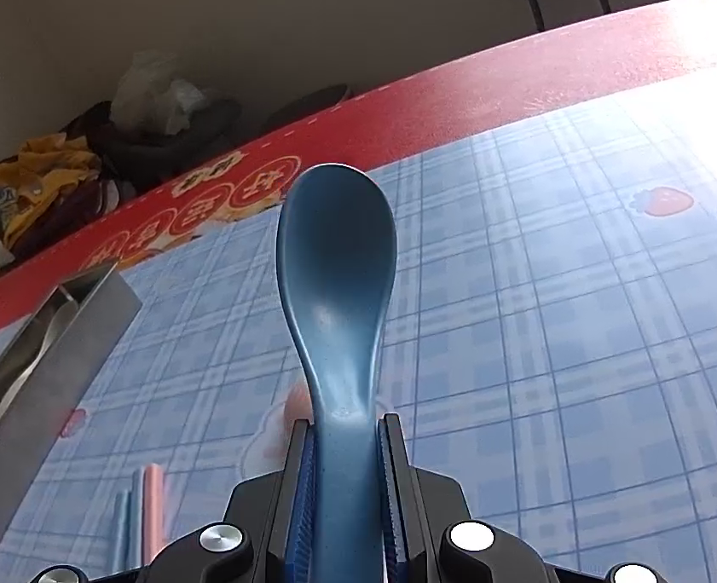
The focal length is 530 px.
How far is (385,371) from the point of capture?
210 mm

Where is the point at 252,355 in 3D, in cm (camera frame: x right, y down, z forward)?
(-5.3, 3.2, 25.9)

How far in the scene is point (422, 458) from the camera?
0.170 metres

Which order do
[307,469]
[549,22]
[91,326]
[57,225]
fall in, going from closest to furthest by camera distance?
[307,469] < [91,326] < [57,225] < [549,22]

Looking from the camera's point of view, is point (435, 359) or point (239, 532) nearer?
point (239, 532)

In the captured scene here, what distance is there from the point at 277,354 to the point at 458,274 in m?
0.094

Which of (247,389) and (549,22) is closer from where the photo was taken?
(247,389)

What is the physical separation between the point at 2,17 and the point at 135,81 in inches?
21.25

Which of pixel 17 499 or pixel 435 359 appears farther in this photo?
pixel 17 499

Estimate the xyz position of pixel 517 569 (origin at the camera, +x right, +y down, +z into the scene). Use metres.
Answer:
(0.024, 0.041, 0.068)

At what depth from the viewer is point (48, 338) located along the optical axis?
0.361m

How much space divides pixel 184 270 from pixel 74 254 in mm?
318

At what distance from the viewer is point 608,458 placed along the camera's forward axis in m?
0.139

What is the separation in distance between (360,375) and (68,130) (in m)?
1.264

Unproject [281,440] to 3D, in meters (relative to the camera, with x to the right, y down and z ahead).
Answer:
(-0.031, 0.060, 0.205)

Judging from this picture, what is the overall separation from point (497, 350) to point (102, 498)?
7.77 inches

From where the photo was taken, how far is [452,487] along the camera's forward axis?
0.093m

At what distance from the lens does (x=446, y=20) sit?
1087 millimetres

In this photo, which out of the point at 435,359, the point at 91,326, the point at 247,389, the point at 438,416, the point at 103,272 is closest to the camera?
the point at 438,416

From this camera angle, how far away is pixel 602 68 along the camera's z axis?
34.4cm

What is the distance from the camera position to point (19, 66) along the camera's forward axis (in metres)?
1.092

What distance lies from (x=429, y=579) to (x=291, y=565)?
0.021 meters

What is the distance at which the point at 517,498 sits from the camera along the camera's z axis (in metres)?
0.144
